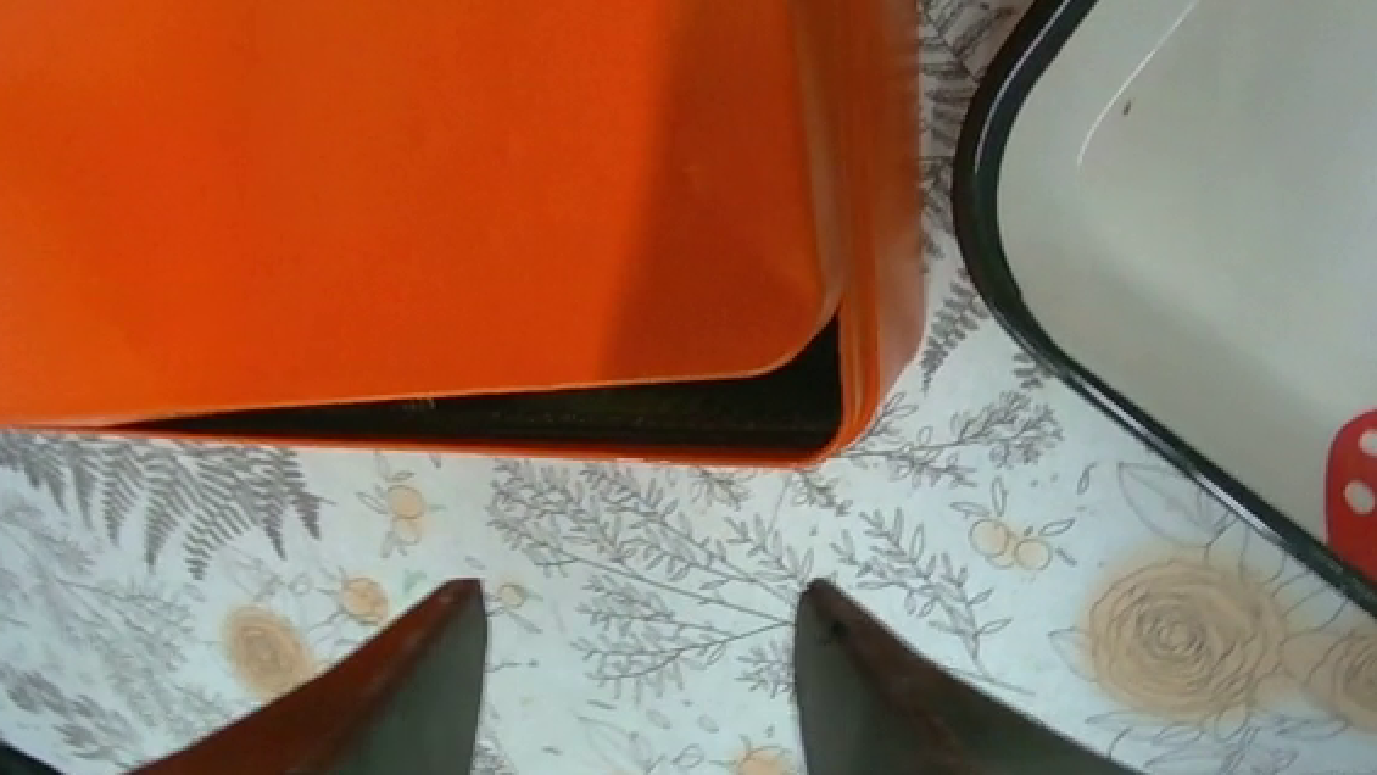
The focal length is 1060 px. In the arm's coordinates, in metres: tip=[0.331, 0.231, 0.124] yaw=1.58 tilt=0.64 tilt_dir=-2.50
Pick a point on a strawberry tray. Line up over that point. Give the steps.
Strawberry tray: at (1309, 213)
Where the gripper would land: (750, 478)
Error right in the image ≈ 0.088 m
Error up in the image ≈ 0.043 m
Image right, in the arm's axes = (cos(yaw), sin(yaw)) = (cos(1.58), sin(1.58)) = (-0.009, 1.000)
Image up, in the arm's axes = (-sin(yaw), cos(yaw)) = (-1.000, -0.009)
Move = error right * image right + error up * image up = 0.088 * (-0.009, 1.000) + 0.043 * (-1.000, -0.009) = (-0.044, 0.088) m
New position = tip + move = (0.331, 0.231) + (-0.044, 0.088) = (0.287, 0.319) m
Distance to move = sqrt((-0.044)^2 + 0.088^2) = 0.098 m
Lined up already (within 0.02 m)? 0.098 >= 0.02, so no
